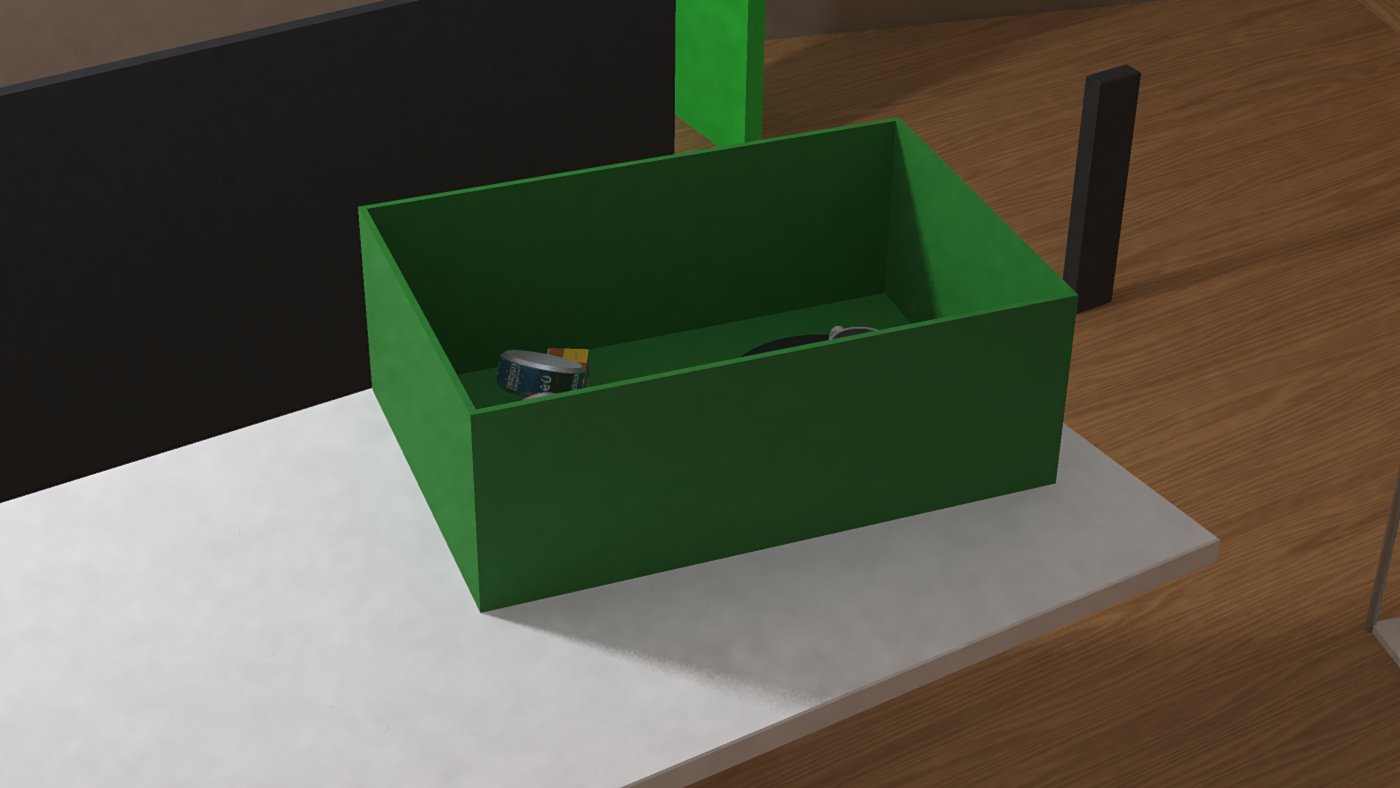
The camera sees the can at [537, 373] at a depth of 2.24m.
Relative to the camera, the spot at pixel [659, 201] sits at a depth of 2.43m.
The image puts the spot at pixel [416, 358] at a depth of 2.18m.
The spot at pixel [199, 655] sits 2.07m from the camera.
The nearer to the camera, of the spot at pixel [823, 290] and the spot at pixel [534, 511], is the spot at pixel [534, 511].
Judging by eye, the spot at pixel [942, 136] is 4.99m from the camera.
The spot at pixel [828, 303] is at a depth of 2.59m.
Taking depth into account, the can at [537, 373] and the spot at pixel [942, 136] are 2.88m apart.
